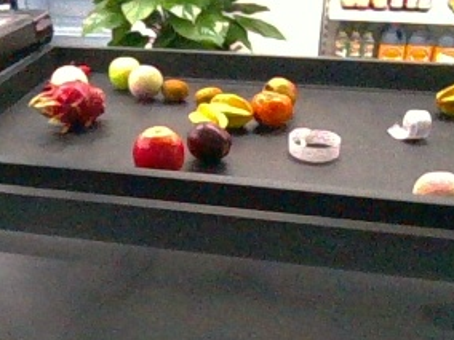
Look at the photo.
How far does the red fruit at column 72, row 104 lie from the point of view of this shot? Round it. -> about 1.3 m
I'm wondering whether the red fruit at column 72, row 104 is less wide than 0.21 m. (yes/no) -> yes
